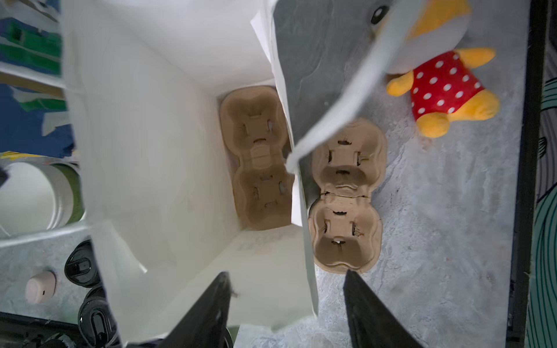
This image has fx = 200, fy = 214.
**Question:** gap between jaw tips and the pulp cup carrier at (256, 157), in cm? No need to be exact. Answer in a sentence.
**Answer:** The distance separating the pulp cup carrier at (256, 157) from the fingertips is 25 centimeters.

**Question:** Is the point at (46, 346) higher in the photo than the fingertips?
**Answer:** No.

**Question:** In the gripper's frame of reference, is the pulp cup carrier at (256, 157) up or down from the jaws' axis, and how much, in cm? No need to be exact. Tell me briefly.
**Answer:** You'd move 4 centimeters down.

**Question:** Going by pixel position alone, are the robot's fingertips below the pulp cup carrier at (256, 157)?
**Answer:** Yes.

